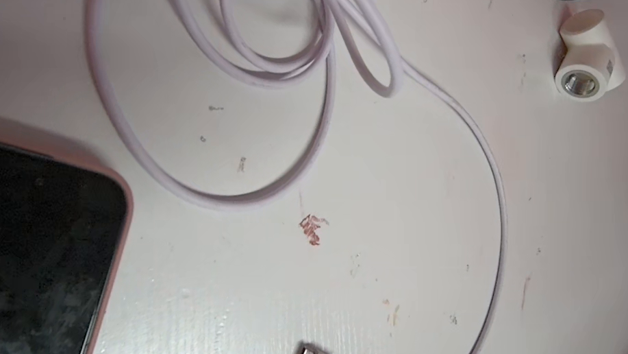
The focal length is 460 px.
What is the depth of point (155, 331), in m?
0.172
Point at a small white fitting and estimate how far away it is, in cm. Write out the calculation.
Position in the image: (592, 71)
Endpoints: (568, 19), (597, 98)
Size in the image = √((597 - 568)² + (98 - 19)²) = 84 px
True size ≈ 7.0 cm
Distance = focal length · true size / size in the image = 460 · 7.0 / 84 = 38.3 cm
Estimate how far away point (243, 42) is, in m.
0.196
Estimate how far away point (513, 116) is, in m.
0.354
